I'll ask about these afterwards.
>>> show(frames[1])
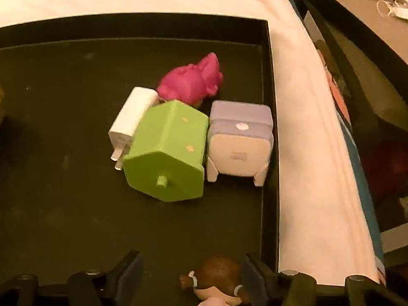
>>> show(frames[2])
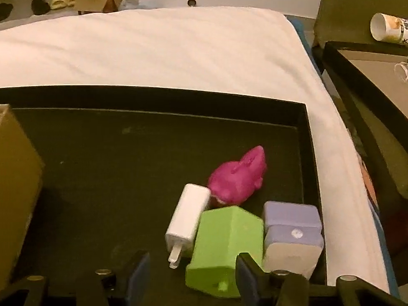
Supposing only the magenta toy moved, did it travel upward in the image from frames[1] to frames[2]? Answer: no
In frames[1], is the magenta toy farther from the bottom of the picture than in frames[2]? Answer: yes
